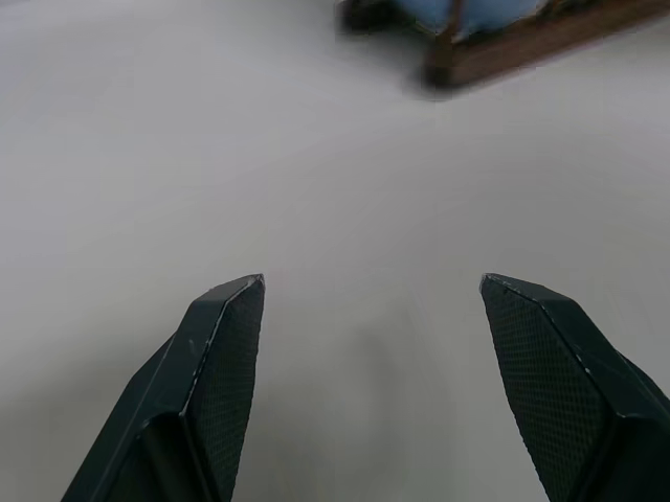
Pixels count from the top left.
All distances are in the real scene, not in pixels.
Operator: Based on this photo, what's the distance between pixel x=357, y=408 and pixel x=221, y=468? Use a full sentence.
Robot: The distance from pixel x=357, y=408 to pixel x=221, y=468 is 5.0 cm.
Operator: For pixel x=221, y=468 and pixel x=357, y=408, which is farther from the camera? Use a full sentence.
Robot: Between pixel x=221, y=468 and pixel x=357, y=408, the more distant from the lens is pixel x=357, y=408.
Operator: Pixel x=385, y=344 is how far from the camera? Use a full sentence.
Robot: Measured from the camera, pixel x=385, y=344 is 12.4 cm away.
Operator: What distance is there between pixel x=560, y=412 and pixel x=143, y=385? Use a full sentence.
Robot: The real-world distance between pixel x=560, y=412 and pixel x=143, y=385 is approximately 6.7 cm.
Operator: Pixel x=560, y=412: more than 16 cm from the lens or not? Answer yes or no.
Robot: No.
